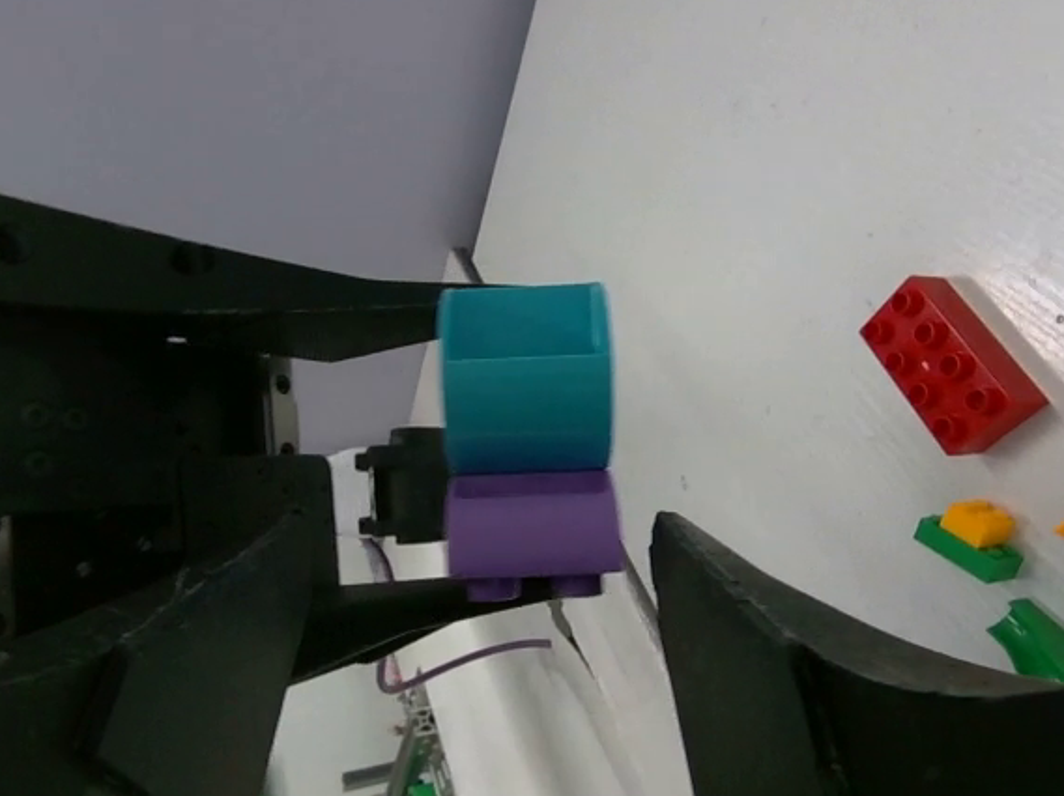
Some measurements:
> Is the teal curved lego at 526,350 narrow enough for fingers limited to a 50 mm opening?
yes
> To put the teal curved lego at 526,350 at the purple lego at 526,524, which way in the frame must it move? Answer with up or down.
down
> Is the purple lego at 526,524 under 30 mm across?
yes
